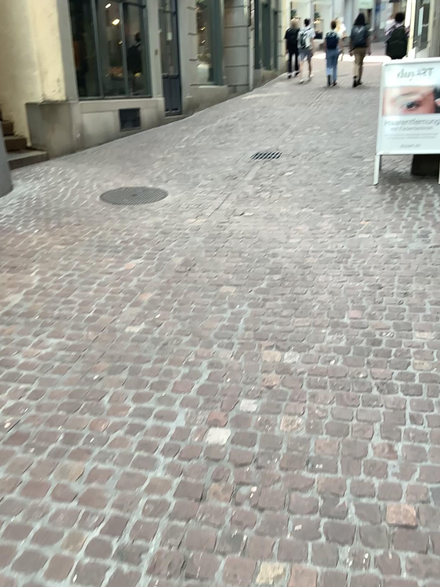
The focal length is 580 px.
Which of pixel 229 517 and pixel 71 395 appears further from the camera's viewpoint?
pixel 71 395

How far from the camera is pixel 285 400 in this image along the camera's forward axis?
2552 millimetres

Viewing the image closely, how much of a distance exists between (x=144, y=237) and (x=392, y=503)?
129 inches

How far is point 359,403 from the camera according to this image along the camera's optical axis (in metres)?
2.49

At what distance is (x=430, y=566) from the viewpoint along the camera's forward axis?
1719mm

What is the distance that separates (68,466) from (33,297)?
177 cm

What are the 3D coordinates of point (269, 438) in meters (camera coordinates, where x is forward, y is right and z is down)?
(2.32, 0.20, 0.58)

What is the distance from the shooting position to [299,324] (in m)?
3.20

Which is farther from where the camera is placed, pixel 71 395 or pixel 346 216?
pixel 346 216

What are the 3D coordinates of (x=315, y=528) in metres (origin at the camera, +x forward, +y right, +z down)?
(1.87, 0.31, 0.76)

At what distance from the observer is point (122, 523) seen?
6.36 feet

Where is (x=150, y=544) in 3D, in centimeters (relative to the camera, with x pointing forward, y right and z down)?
(184, -22, 81)

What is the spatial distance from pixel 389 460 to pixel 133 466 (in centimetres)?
96

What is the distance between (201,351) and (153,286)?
96 cm

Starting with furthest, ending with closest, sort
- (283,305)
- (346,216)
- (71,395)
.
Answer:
1. (346,216)
2. (283,305)
3. (71,395)

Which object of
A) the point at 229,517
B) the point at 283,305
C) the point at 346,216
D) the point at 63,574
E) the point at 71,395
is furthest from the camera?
the point at 346,216

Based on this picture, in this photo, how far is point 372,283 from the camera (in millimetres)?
3637

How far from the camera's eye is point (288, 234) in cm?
464

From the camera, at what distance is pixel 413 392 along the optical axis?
254 cm

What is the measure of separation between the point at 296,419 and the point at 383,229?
8.46 feet

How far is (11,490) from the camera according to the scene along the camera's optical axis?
2120 millimetres

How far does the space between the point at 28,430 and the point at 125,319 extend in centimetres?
107
